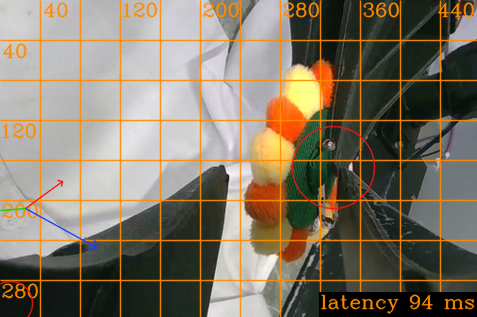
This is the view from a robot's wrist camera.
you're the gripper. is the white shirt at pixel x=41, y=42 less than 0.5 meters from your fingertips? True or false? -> true
